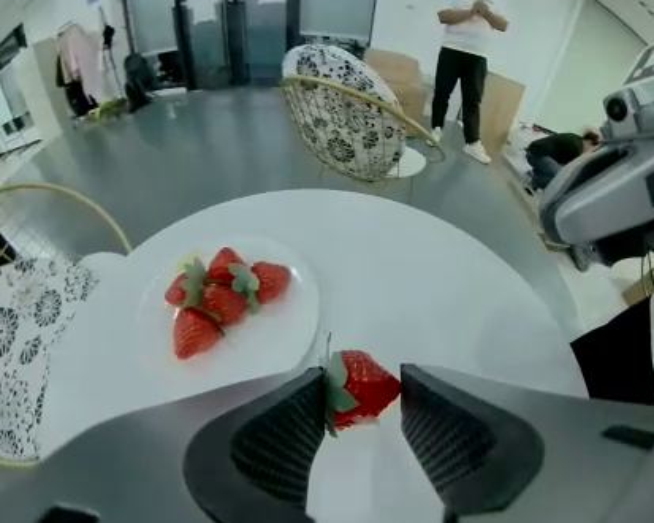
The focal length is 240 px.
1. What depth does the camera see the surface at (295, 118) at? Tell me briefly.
Close to 654 mm.
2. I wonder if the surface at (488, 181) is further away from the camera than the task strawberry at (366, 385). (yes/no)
Yes.
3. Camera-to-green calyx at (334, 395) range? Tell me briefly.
About 104 mm.
